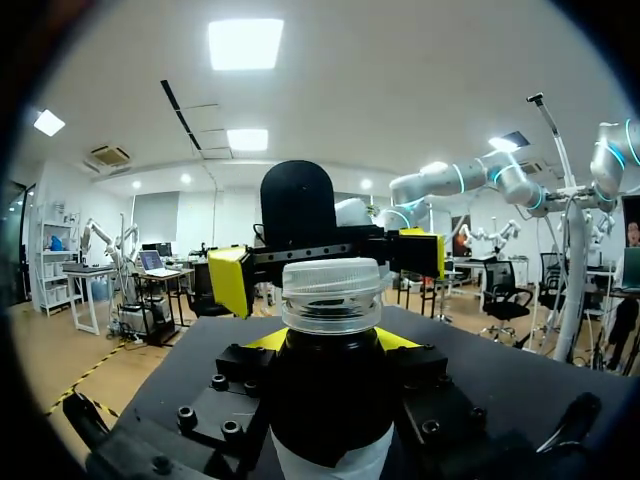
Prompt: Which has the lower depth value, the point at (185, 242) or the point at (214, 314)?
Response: the point at (214, 314)

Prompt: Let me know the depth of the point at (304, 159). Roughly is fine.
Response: 3.2 m

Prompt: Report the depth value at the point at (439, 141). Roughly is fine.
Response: 2.4 m

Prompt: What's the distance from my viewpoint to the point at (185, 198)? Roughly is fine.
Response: 3.9 m

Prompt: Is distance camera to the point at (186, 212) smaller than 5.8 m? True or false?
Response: true

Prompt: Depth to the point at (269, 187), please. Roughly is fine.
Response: 0.2 m

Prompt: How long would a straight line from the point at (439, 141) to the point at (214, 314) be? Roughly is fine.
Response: 3.5 m

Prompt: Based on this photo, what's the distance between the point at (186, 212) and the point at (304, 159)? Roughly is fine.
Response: 2.9 m

